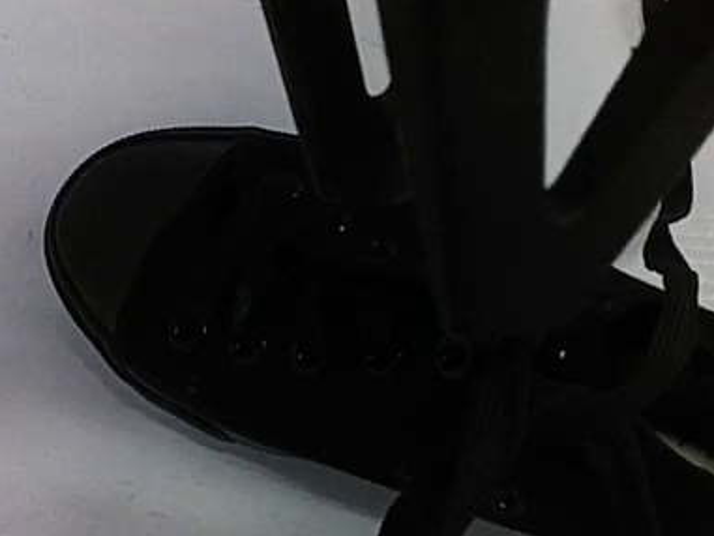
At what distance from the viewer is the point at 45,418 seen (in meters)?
0.192

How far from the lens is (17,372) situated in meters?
0.202

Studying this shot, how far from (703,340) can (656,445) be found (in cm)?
3.5

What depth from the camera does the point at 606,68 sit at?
8.72 inches

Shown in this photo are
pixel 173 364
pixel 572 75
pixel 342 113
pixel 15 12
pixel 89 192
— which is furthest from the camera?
pixel 15 12

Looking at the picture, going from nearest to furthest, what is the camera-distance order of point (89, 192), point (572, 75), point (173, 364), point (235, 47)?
point (173, 364) < point (89, 192) < point (572, 75) < point (235, 47)

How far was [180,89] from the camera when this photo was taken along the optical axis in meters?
0.249

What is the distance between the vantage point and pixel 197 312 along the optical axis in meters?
0.147

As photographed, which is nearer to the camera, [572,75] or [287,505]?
[287,505]

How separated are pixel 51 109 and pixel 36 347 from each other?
115 millimetres

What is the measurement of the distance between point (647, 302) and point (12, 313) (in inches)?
8.28

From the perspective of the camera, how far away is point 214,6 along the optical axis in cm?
27.2

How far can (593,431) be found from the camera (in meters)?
0.108

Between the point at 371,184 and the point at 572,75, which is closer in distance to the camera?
the point at 371,184

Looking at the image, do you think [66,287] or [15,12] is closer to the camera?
[66,287]

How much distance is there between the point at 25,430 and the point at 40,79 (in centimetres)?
16.9

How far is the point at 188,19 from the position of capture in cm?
27.1

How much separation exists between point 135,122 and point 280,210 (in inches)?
4.72

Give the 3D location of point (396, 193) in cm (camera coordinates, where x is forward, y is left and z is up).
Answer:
(9.3, -0.6, 1.1)

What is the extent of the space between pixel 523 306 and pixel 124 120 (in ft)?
0.741

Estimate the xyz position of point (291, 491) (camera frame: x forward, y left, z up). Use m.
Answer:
(0.169, 0.019, -0.062)

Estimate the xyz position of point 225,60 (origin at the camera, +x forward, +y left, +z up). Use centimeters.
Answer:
(25.3, 5.5, 8.6)

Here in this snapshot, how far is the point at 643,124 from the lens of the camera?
5.3 cm
